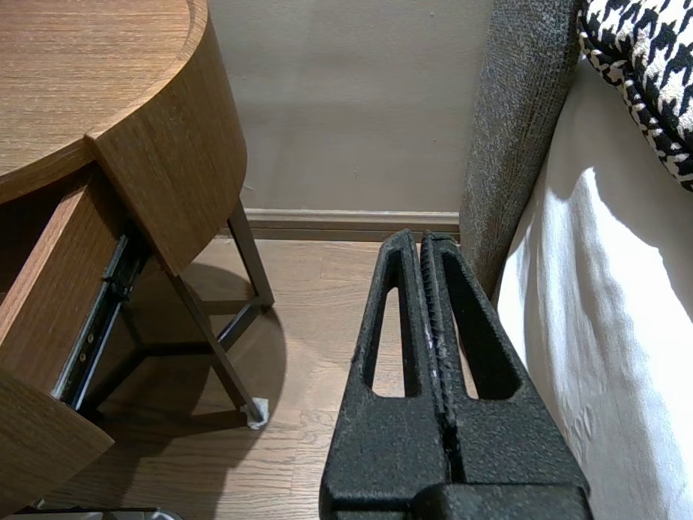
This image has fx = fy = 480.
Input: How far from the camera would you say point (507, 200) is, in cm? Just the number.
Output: 42
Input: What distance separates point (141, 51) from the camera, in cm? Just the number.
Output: 40
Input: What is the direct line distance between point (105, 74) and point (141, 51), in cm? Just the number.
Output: 4
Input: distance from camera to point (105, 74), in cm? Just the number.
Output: 38
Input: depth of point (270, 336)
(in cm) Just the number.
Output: 106
